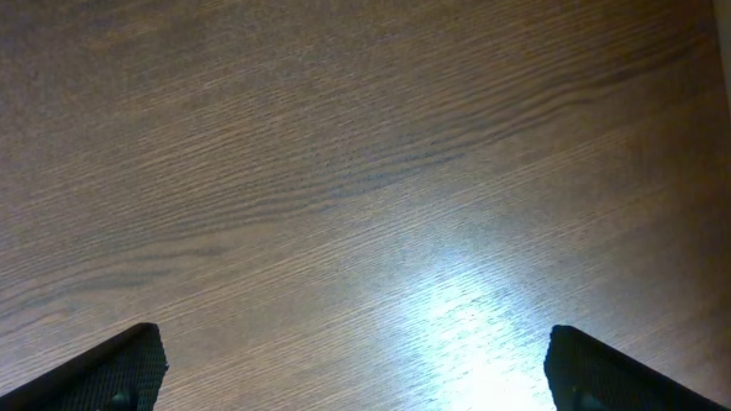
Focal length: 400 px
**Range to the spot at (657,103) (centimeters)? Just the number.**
29

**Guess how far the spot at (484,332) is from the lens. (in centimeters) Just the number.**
29

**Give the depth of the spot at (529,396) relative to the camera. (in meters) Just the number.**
0.31

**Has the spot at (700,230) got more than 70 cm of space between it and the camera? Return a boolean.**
False

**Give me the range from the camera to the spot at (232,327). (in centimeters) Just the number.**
26

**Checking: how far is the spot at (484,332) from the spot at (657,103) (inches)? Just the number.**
8

